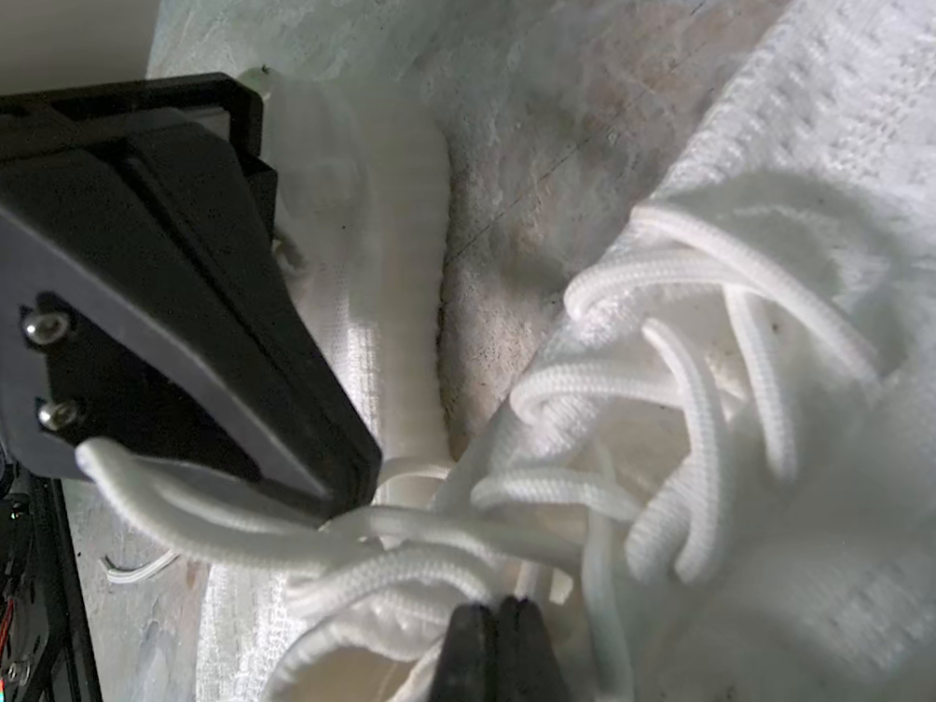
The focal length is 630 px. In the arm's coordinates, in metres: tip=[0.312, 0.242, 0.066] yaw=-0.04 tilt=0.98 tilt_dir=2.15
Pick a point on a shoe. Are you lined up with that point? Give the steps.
Shoe: pixel (888, 387)
Where the gripper would land if lowered straight down: (676, 581)
Error right in the image ~ 0.052 m
Error up in the image ~ 0.034 m
Image right, in the arm's axes = (cos(yaw), sin(yaw)) = (cos(-0.04), sin(-0.04)) = (0.999, -0.040)
Image up, in the arm's axes = (-sin(yaw), cos(yaw)) = (0.040, 0.999)
Move = error right * image right + error up * image up = 0.052 * (0.999, -0.040) + 0.034 * (0.040, 0.999) = (0.053, 0.032) m
New position = tip + move = (0.312, 0.242) + (0.053, 0.032) = (0.365, 0.274) m
Distance to move = sqrt(0.053**2 + 0.032**2) = 0.062 m
Lined up (within 0.02 m)? 0.062 >= 0.02, so no
